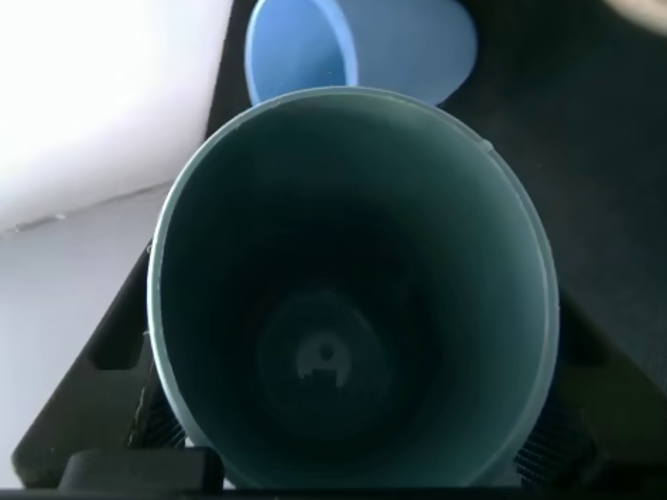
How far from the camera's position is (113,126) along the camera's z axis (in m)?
0.46

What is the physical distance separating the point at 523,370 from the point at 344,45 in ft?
0.46

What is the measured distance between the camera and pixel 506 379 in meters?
0.09

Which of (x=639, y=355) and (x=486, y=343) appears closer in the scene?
(x=486, y=343)

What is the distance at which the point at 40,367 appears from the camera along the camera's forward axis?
0.47 metres

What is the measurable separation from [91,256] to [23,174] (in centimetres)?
12.5

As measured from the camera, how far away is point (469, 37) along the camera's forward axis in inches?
9.24

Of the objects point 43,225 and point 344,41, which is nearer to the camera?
point 344,41

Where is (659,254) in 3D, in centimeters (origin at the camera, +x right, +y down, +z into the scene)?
(14.2, 0.2, 21.3)

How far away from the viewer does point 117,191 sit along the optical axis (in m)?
0.56

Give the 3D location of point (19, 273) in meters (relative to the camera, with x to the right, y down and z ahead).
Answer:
(-0.368, 0.028, 0.499)

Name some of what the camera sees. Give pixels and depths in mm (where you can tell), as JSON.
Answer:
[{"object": "teal-green cup", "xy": [351, 290]}, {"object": "light blue cup", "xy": [355, 48], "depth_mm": 175}]

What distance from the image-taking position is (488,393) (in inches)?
3.72

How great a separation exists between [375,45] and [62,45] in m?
0.31

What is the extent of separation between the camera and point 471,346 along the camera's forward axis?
10.9 cm

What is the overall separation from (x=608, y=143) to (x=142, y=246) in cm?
50.4

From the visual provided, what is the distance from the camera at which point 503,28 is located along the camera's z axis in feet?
0.76

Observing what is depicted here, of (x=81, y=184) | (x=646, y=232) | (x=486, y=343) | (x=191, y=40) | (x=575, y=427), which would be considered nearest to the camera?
(x=575, y=427)
